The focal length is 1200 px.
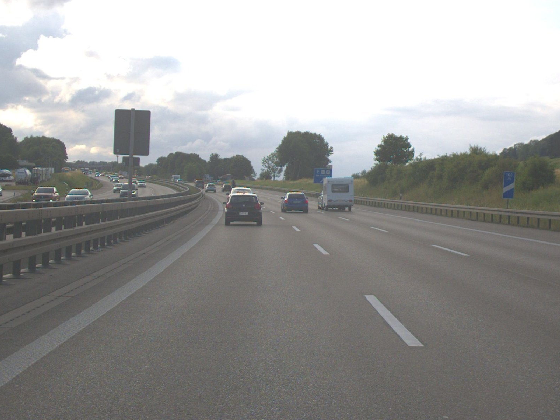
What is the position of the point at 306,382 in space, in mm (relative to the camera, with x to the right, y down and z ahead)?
(214, 1360, 9516)

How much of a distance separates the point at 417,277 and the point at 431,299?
4.29 m

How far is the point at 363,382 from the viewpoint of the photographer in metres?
9.56

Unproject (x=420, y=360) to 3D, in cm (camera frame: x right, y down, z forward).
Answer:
(127, 136, 1090)

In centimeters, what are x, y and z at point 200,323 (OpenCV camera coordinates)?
(-90, 129, 1371)

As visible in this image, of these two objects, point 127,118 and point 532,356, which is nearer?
point 532,356

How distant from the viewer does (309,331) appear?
13007mm

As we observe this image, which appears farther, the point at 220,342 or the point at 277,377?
the point at 220,342

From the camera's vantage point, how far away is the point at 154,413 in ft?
27.2

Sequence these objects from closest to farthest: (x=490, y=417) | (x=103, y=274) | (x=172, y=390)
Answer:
(x=490, y=417) → (x=172, y=390) → (x=103, y=274)

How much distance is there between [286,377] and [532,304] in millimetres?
7528

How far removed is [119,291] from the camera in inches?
698

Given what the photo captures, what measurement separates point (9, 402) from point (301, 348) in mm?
3824

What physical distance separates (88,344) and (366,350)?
2.68 metres

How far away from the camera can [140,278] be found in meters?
20.2

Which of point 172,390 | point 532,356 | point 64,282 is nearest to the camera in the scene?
point 172,390

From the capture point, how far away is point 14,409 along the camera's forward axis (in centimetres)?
833

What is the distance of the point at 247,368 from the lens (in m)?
10.2

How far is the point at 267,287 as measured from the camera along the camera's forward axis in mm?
18875

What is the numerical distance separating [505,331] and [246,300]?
4.55m

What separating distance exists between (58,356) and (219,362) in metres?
1.50

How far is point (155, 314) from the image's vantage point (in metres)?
14.6

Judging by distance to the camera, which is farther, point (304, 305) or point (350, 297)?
point (350, 297)
